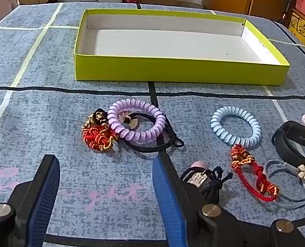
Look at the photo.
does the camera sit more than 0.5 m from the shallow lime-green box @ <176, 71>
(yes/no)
No
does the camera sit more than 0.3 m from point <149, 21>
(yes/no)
Yes
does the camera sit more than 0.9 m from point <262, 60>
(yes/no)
No
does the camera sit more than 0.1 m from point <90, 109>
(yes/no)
Yes
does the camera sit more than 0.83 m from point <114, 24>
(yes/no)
No
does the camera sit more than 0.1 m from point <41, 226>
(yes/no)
No
